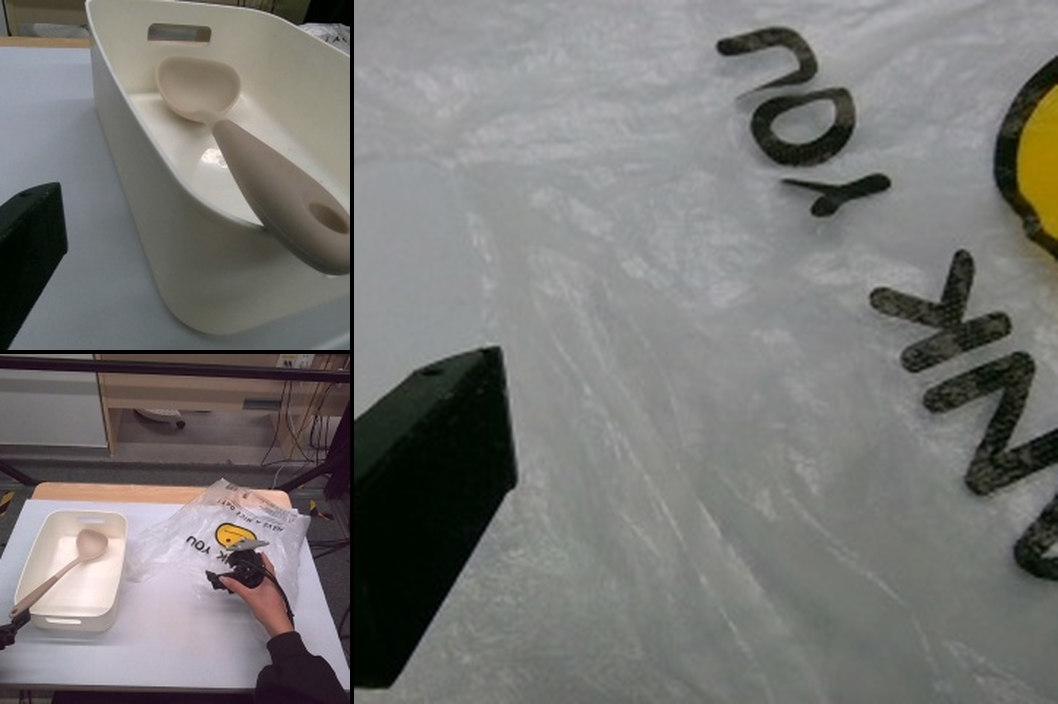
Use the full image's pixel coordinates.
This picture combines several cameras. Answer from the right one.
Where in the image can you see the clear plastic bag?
(718, 364)

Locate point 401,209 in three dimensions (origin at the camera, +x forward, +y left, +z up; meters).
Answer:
(0.174, 0.082, 0.038)

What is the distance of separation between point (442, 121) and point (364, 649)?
0.166 metres

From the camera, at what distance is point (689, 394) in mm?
141

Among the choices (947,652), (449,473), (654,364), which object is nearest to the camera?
(449,473)

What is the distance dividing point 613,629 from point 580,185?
0.371 ft

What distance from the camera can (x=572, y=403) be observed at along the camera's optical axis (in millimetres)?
141

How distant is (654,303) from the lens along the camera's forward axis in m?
0.153

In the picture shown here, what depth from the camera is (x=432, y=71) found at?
203mm

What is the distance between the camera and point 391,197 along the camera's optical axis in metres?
0.177

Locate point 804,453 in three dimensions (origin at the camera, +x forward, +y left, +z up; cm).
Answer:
(13.3, -2.1, -2.1)

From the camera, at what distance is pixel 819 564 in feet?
0.399

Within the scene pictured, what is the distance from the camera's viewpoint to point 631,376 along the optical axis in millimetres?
144

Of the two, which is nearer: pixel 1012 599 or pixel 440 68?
pixel 1012 599

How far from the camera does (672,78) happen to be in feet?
0.642

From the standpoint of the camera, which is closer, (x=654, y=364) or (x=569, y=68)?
(x=654, y=364)

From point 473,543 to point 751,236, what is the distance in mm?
104

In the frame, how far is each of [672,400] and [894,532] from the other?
0.176 feet
